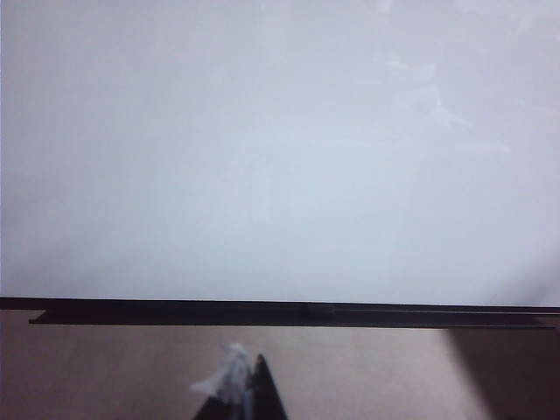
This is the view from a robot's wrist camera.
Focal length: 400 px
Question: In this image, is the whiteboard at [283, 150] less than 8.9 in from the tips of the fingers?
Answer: Nope.

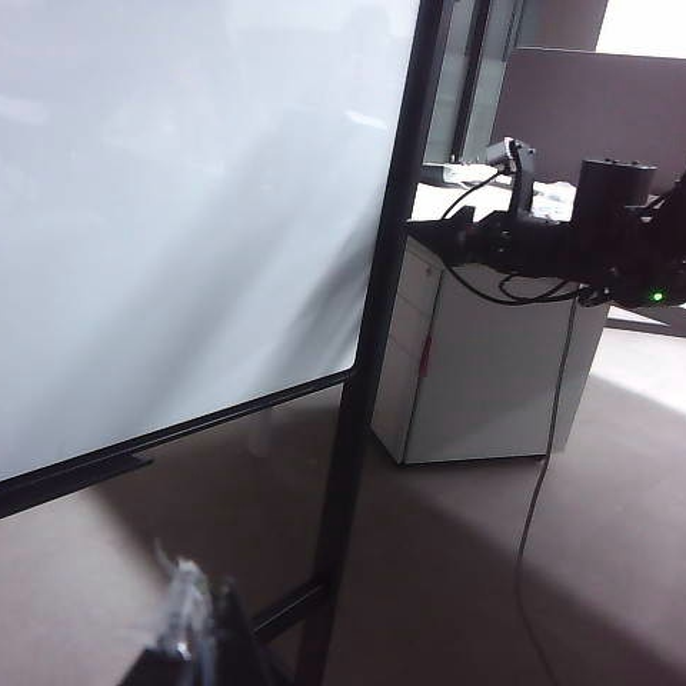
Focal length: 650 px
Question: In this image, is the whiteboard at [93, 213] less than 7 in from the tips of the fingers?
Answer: Nope.

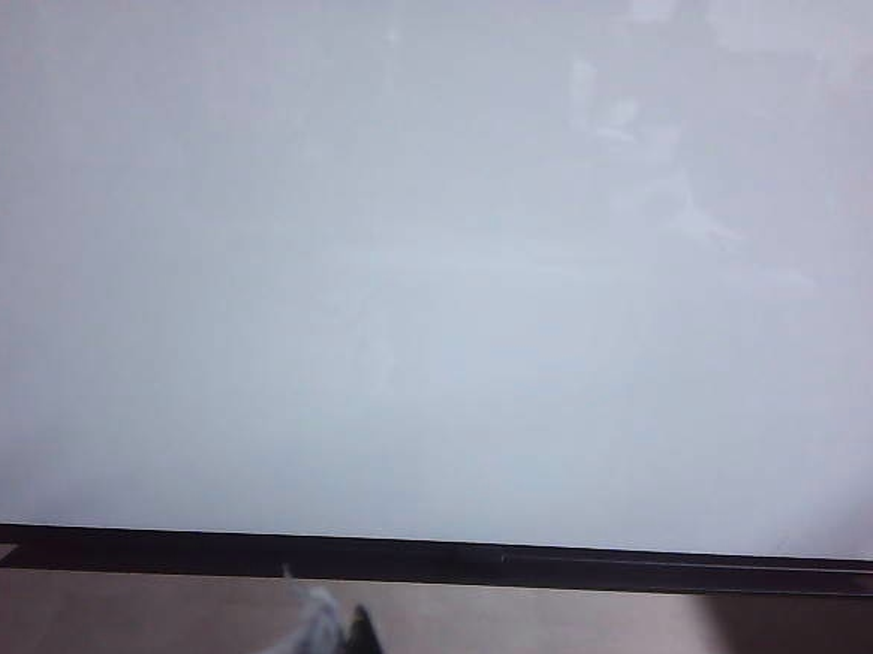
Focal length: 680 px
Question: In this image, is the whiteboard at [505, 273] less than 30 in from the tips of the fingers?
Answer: Yep.

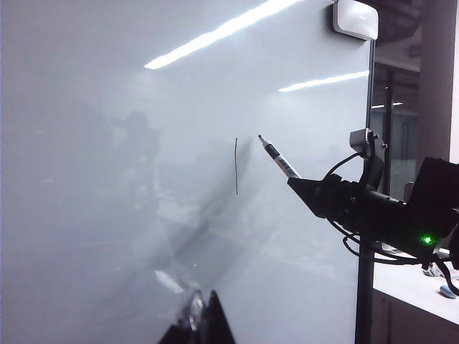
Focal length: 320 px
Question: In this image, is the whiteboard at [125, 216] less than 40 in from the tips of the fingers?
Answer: Yep.

